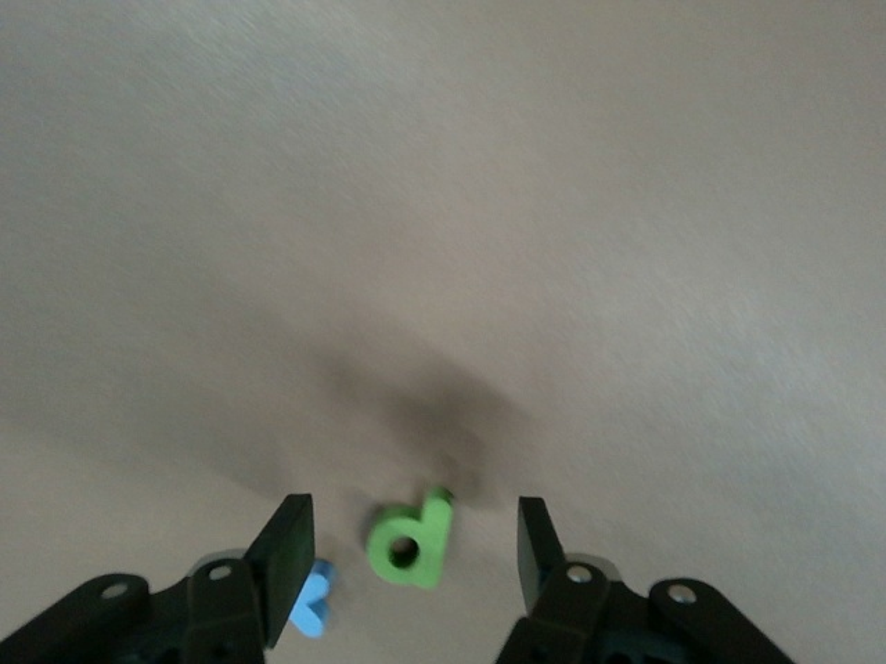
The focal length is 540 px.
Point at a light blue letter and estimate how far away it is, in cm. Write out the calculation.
Pixel: (312, 609)
Opposite edges: (303, 634), (327, 561)
Apparent span = sqrt((327 - 303)^2 + (634 - 561)^2) = 77 px
Physical span ≈ 2.5 cm
Depth = focal length * physical span / apparent span = 540 * 2.5 / 77 = 17.5 cm
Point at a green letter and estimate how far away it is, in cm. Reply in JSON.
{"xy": [411, 540], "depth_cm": 17.9}
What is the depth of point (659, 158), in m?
0.152
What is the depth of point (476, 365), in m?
0.166
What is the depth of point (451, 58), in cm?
14.8
